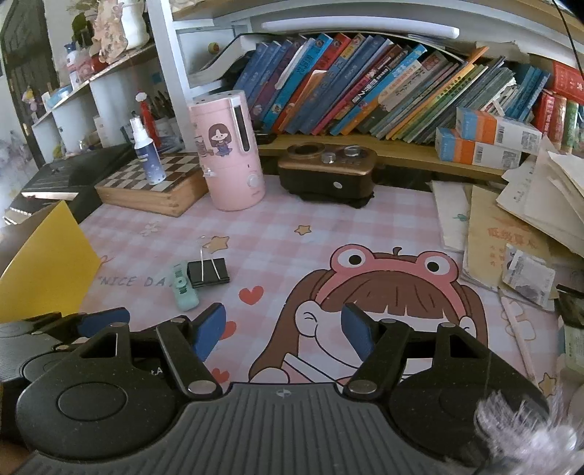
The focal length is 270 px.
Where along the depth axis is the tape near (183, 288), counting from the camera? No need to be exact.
11 inches
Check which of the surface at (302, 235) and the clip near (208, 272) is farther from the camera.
the surface at (302, 235)
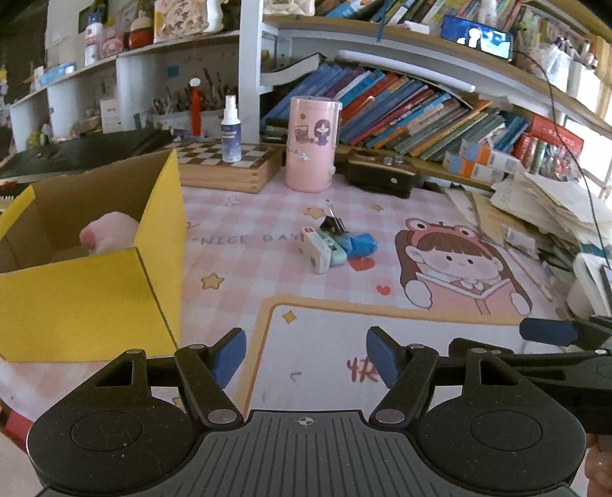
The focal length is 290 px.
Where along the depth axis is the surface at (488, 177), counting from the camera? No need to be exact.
21 inches
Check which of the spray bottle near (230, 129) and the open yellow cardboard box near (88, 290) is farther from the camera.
the spray bottle
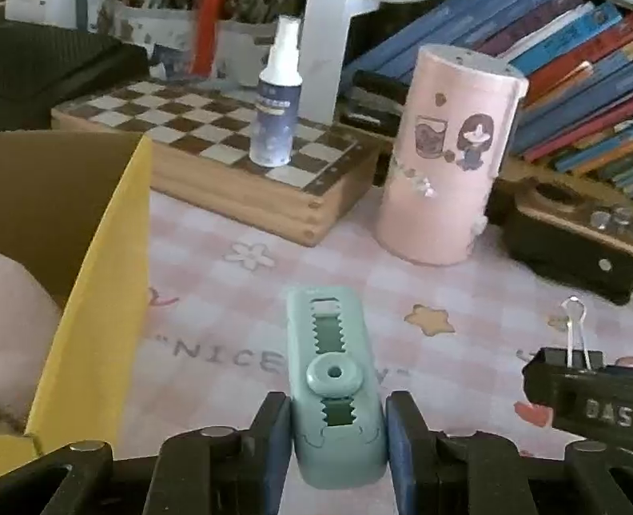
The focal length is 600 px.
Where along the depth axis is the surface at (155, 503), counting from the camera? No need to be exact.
3 inches
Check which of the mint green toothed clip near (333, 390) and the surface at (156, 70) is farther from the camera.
the surface at (156, 70)
